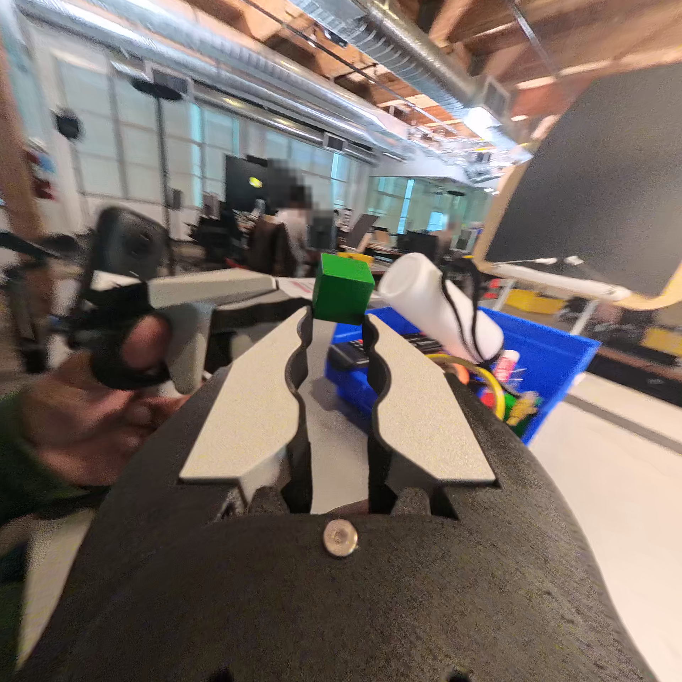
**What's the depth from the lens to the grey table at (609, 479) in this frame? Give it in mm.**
294

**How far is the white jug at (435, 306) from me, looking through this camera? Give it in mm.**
345

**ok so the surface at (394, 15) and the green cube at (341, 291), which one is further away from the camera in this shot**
surface at (394, 15)

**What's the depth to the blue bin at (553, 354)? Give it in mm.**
411

